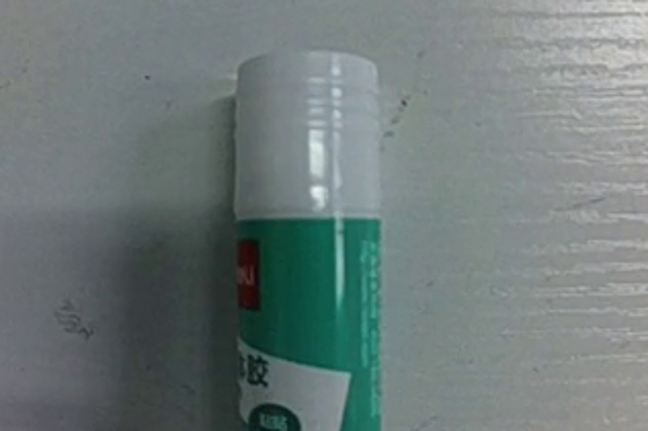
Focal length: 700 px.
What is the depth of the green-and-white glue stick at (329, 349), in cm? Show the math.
True size ≈ 1.8 cm
Opposite edges: (240, 349), (378, 349)
Size in the image = 378 - 240 = 138 px
Distance from the camera = focal length * true size / size in the image = 700 * 1.8 / 138 = 9.1 cm
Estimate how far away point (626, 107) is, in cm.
9.8
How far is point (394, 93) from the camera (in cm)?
10.4
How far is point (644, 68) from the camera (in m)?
0.097
